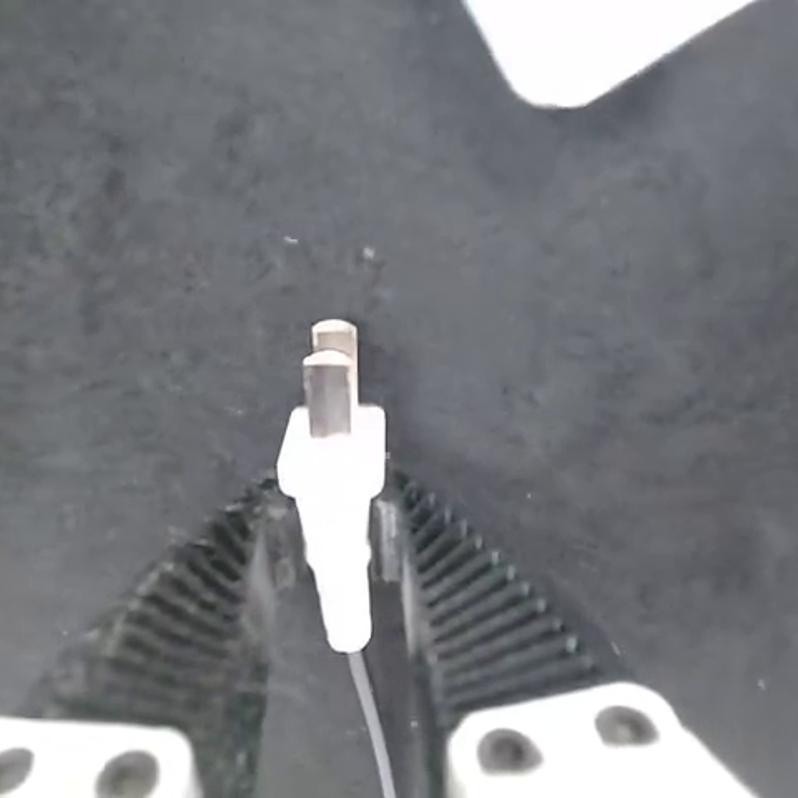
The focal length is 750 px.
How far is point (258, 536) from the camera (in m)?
0.106
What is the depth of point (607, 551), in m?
0.131
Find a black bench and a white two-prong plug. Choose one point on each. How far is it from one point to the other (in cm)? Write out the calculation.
Black bench: at (67, 200), depth: about 10.5 cm
White two-prong plug: at (333, 474), depth: about 11.0 cm
Gap across the image: about 5.3 cm
Depth gap = 11.0 - 10.5 = 0.5 cm
Straight-line distance = sqrt(gap across the image^2 + depth gap^2) = sqrt(5.3^2 + 0.5^2) = 5.3 cm
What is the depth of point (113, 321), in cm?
11.2
